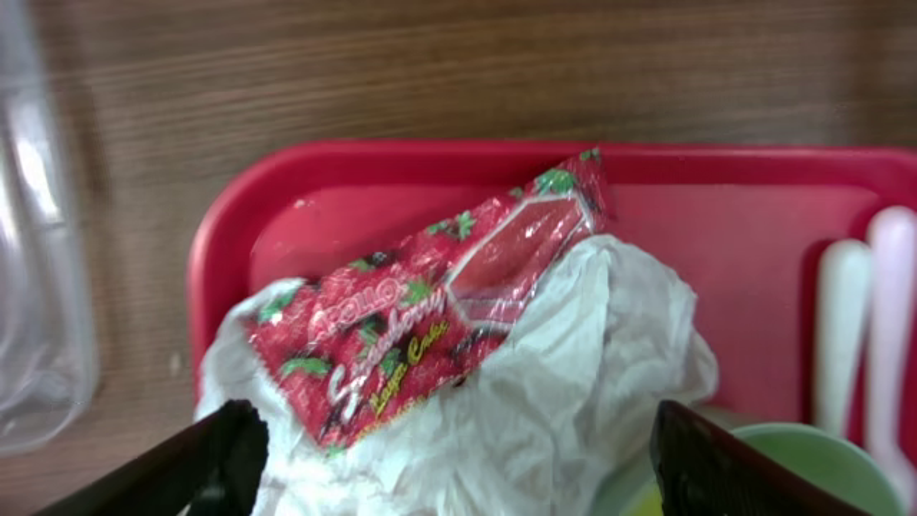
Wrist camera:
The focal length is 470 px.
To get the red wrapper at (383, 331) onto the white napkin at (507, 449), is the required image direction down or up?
down
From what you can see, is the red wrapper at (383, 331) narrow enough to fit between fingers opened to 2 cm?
no
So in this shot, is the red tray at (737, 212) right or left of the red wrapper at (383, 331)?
right
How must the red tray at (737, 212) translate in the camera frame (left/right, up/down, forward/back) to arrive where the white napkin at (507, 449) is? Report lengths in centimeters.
9.8 cm left / 8.2 cm down / 3.4 cm back
